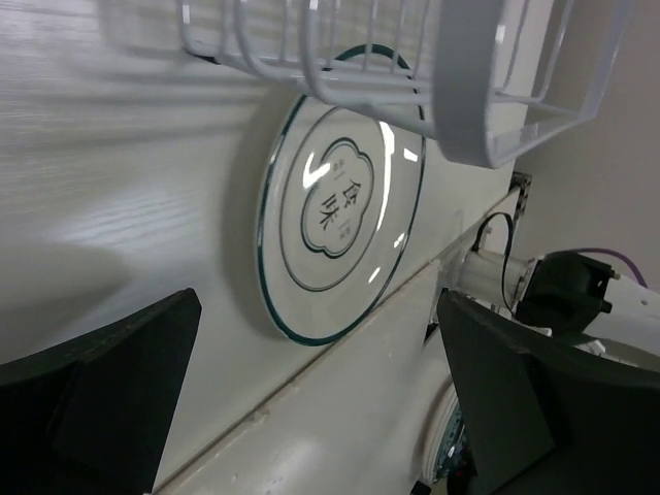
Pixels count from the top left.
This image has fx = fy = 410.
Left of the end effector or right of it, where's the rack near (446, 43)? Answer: Right.
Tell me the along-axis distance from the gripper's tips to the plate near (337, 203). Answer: 0.10 m.
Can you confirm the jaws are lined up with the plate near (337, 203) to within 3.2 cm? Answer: No.
